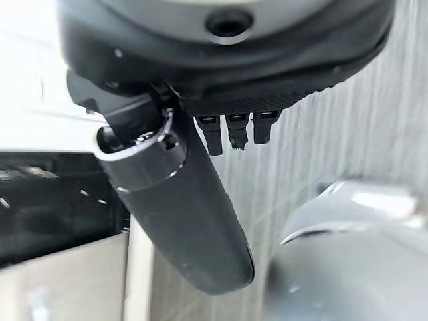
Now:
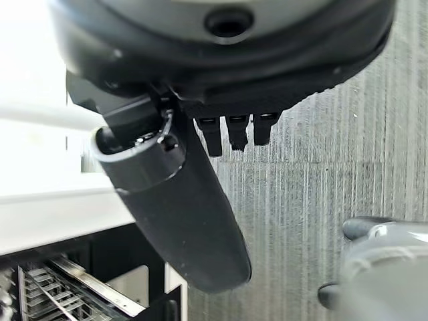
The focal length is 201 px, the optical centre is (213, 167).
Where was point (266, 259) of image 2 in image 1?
[234, 190]
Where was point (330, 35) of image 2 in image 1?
on the gripper
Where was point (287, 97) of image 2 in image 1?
on the gripper
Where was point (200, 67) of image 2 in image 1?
on the gripper
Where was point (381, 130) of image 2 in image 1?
hidden
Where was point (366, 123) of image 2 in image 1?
hidden
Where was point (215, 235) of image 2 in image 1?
on the gripper
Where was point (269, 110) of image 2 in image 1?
on the gripper
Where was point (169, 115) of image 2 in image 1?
on the gripper
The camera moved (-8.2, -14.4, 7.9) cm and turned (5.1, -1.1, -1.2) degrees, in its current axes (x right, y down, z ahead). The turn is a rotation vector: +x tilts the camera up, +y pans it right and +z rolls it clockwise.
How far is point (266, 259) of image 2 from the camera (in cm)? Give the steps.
Same point in image 1: (234, 190)
Lens distortion: small
With the camera's turn undone = (234, 190) rotated by (-5.1, 1.1, 1.2) degrees = (238, 209)
Shift in y = 209 - 259 = -50 px
Pixels from centre = 209 - 167 = 42 px
Depth = (focal length × move down - pixels from centre × move ahead) / shift = (201 × (-14.4) - 42 × 7.9) / (-50) = (-2894.4 - 331.8) / (-50) = -3226.2 / (-50) = 64.5 cm
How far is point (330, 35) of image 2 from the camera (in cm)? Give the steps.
Same point in image 1: it moves with the camera, so can't triangulate
Depth ≈ 4.3 cm
